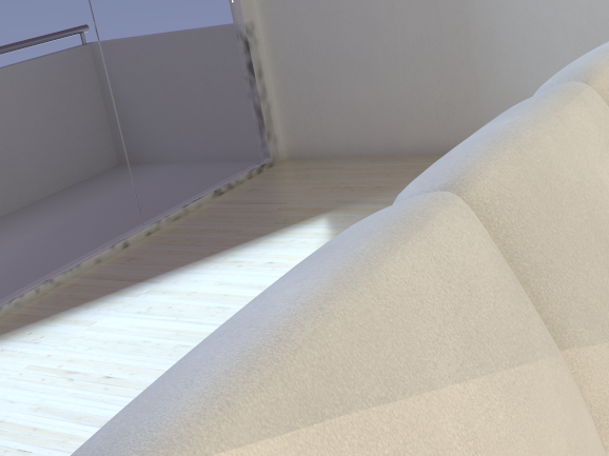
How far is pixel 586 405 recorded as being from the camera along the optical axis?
3.73ft

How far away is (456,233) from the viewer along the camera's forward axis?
104 centimetres

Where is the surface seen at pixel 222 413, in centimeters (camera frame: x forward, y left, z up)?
(73, 6, -14)

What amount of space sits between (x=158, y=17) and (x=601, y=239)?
10.9 feet

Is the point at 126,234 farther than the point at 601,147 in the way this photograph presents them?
Yes

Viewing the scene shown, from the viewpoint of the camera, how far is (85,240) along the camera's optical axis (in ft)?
12.9

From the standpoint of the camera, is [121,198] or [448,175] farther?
[121,198]

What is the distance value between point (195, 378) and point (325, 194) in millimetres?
3538

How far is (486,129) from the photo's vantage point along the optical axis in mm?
1405

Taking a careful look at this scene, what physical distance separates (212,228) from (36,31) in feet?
3.67

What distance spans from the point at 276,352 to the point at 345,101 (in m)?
4.06

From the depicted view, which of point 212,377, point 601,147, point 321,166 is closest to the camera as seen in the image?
point 212,377

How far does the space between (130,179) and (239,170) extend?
2.64 ft

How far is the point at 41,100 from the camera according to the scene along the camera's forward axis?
3.70 metres

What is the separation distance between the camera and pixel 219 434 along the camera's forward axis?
712 millimetres

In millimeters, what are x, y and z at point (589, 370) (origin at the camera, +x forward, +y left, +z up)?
(1173, -353, -175)

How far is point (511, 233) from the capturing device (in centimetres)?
116

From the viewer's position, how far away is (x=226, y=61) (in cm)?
469

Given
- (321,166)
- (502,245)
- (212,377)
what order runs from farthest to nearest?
(321,166) > (502,245) > (212,377)

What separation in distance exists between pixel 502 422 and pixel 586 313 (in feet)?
1.01

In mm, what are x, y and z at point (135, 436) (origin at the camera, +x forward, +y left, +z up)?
(715, 127, -156)

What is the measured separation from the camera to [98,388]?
2791mm
